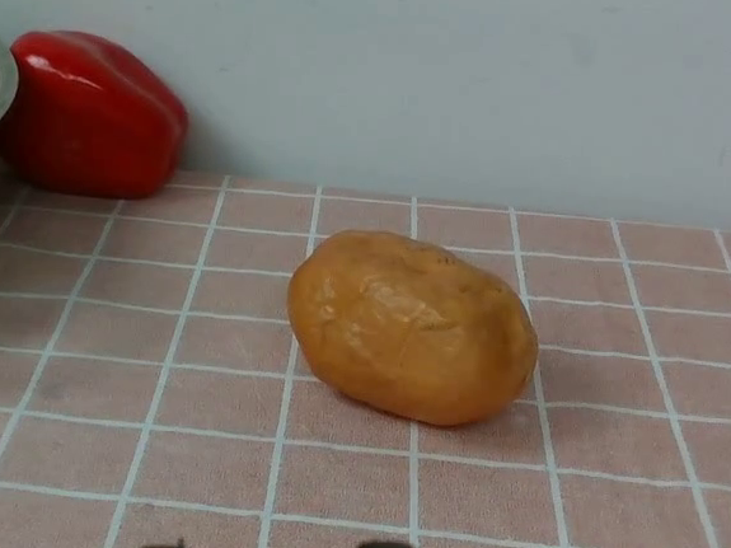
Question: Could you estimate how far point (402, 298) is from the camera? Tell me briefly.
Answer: Measured from the camera, point (402, 298) is 401 millimeters away.

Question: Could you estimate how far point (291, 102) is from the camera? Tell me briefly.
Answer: Measured from the camera, point (291, 102) is 579 millimeters away.

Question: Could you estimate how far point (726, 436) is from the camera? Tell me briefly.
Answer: Measured from the camera, point (726, 436) is 431 millimeters away.

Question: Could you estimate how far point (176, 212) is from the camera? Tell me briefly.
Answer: Measured from the camera, point (176, 212) is 558 millimeters away.

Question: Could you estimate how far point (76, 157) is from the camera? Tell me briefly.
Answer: Measured from the camera, point (76, 157) is 545 millimeters away.

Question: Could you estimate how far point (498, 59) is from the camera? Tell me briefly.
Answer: Measured from the camera, point (498, 59) is 557 millimeters away.

